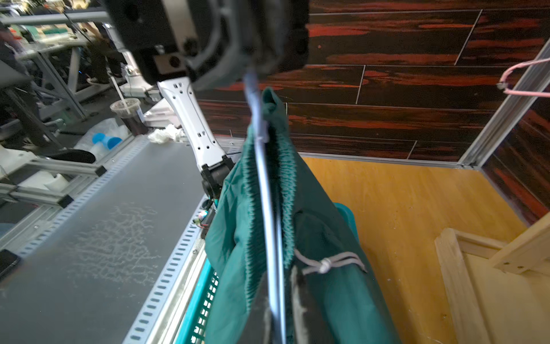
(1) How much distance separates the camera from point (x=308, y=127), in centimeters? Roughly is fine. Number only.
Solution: 71
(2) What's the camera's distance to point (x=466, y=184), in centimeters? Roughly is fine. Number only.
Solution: 58
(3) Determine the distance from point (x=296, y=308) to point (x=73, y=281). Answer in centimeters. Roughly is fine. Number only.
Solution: 59
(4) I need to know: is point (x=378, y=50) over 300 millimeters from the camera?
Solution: yes
